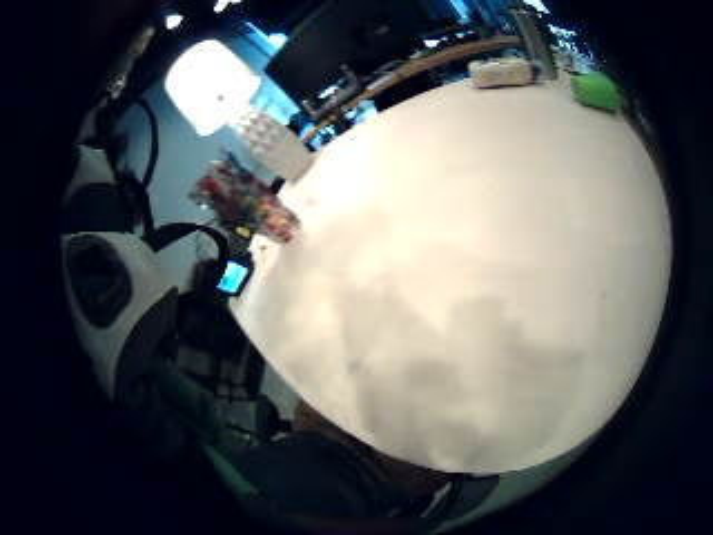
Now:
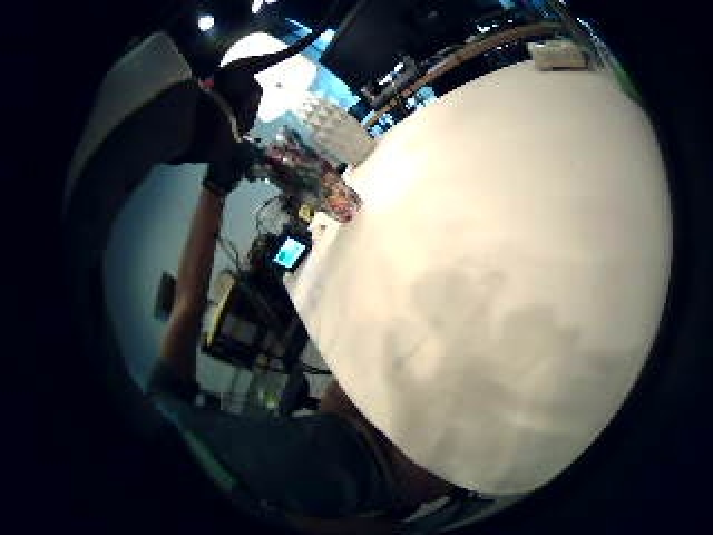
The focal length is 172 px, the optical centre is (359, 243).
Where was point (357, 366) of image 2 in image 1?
[319, 382]
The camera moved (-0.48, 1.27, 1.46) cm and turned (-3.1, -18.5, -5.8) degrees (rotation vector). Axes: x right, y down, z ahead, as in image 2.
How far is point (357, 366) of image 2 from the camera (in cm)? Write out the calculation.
Match in image 1: (319, 382)
Lens distortion: too large to triangulate
Depth by eye ≈ 16.5 cm
